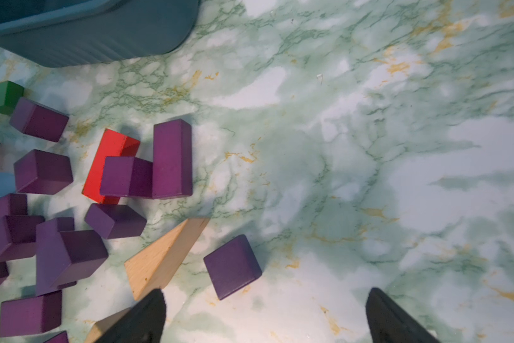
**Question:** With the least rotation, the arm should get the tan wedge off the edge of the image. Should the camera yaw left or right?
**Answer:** Right

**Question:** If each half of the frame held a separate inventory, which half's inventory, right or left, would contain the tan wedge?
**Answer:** Left

